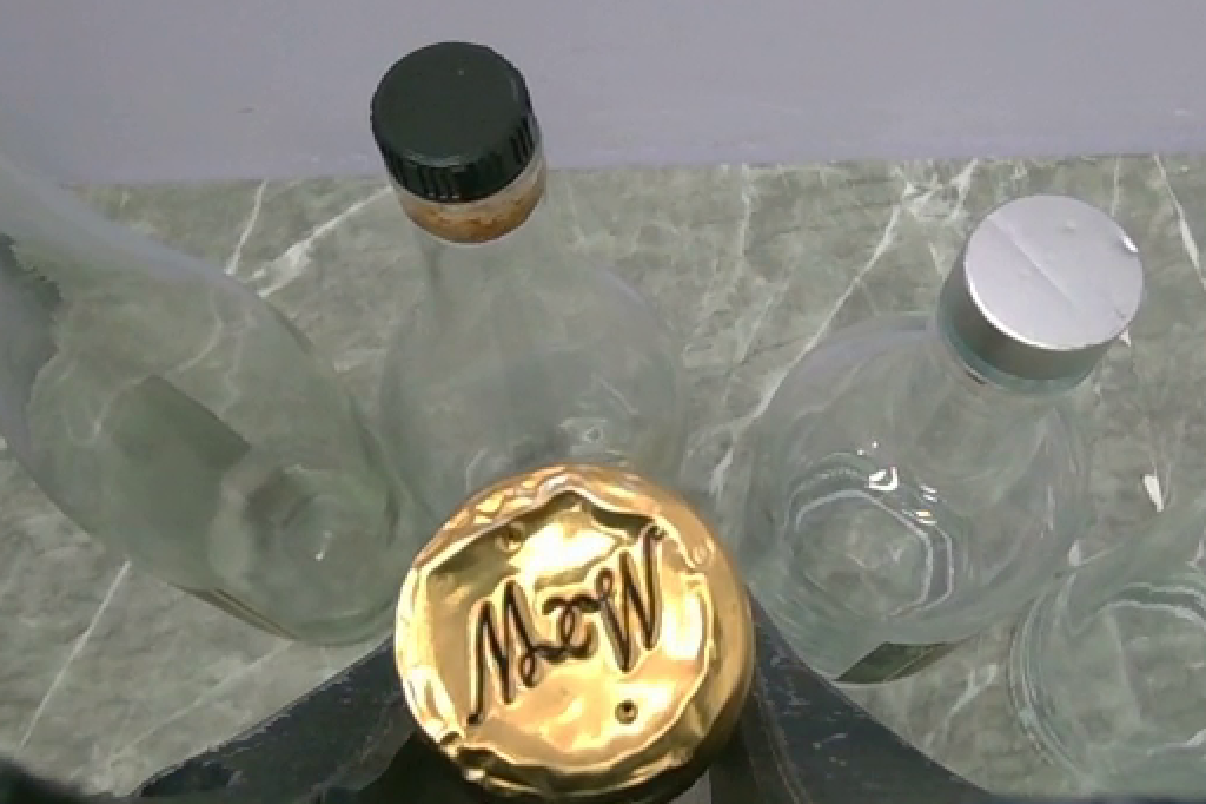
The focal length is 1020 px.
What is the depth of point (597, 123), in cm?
45.3
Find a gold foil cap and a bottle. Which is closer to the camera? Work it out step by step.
Gold foil cap: pixel (571, 614), depth ≈ 10.4 cm
Bottle: pixel (903, 493), depth ≈ 25.9 cm
Depths: 10.4 < 25.9
Closer to the camera: gold foil cap
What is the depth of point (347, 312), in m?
0.453
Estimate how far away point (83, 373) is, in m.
0.222
